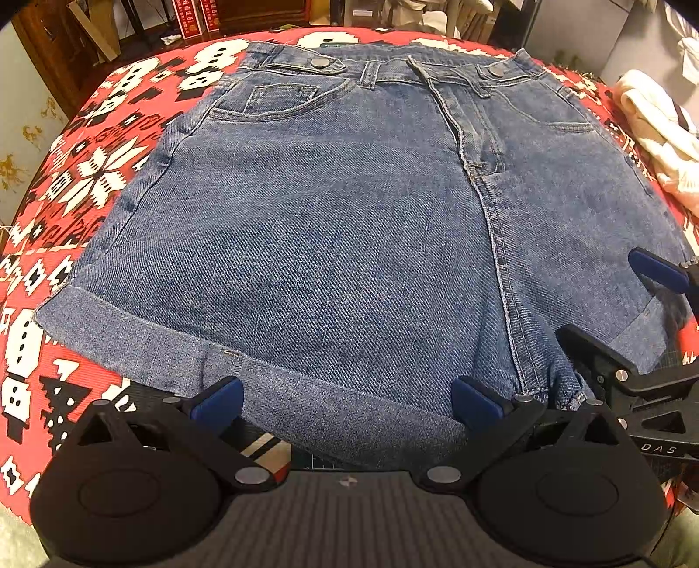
Operator: Between the red patterned blanket at (88, 174) and pixel (485, 333), how far is it? A rough figure will do.
Robot: 0.34 m
Operator: Guess how far the red patterned blanket at (88, 174) is from the lens. A rough figure will do.
Robot: 0.21 m
Operator: How far do you reckon pixel (299, 212) is from pixel (574, 240)? A rough figure will do.
Robot: 0.18 m
Operator: At what distance from the camera does pixel (192, 202) appear? A rough figure will do.
Robot: 0.18 m
Operator: I need to know: is pixel (485, 333) nearer the camera than pixel (299, 212) is?
Robot: Yes
